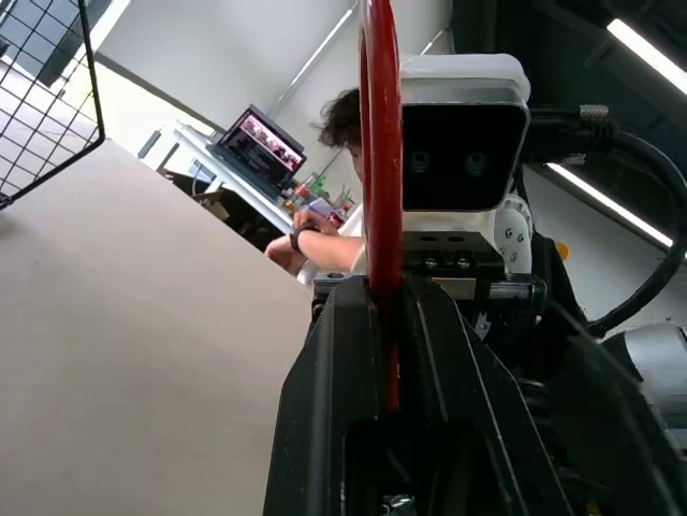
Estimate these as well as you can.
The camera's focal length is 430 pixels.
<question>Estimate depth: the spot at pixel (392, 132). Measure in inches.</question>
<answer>Roughly 2.8 in from the viewpoint.</answer>
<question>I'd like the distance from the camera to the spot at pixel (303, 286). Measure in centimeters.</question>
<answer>I'd say 77.3 cm.</answer>
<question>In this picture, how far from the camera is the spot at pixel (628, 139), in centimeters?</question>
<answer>It's roughly 14.2 cm from the lens.</answer>
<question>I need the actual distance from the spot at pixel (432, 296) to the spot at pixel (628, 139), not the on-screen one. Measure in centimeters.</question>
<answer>Close to 11.3 cm.</answer>
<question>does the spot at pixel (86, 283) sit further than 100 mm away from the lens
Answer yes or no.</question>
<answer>Yes</answer>
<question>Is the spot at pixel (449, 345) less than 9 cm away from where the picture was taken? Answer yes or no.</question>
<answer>Yes</answer>
